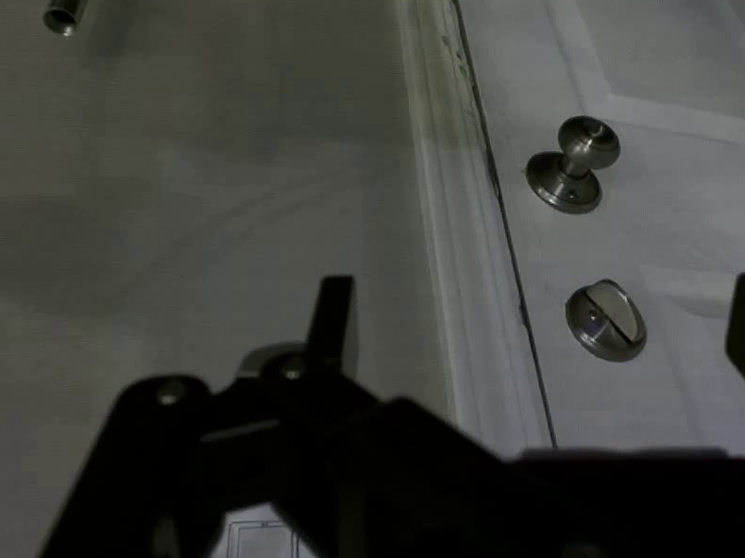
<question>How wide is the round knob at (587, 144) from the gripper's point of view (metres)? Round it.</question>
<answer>0.05 metres</answer>
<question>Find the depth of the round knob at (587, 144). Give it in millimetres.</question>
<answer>558 millimetres</answer>
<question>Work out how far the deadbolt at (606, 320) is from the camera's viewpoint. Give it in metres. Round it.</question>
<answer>0.50 metres</answer>
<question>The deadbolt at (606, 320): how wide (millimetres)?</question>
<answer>48 millimetres</answer>
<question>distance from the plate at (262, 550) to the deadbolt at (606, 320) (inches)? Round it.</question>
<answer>11 inches</answer>
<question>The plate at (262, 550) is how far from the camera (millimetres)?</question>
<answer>340 millimetres</answer>
